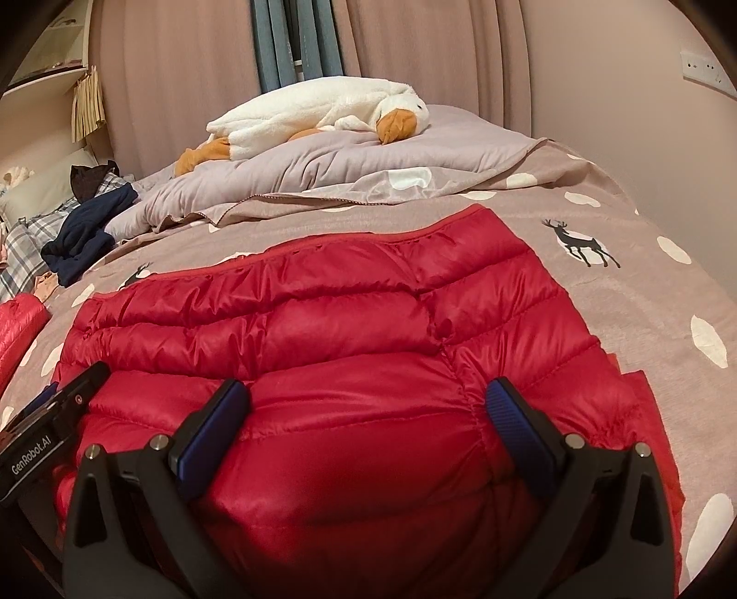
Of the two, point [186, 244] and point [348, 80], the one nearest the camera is point [186, 244].
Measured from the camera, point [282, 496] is 7.0 cm away.
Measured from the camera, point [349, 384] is 10.3 cm away.
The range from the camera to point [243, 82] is 89.6 cm.
